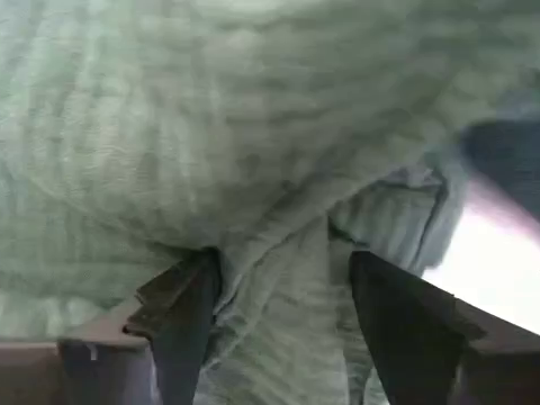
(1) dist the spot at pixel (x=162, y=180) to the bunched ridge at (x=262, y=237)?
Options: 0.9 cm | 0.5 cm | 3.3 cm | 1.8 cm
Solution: 3.3 cm
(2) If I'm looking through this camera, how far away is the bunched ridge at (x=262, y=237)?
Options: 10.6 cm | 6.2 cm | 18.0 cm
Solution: 10.6 cm
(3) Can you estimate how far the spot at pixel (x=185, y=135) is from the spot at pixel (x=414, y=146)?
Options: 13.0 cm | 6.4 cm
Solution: 6.4 cm
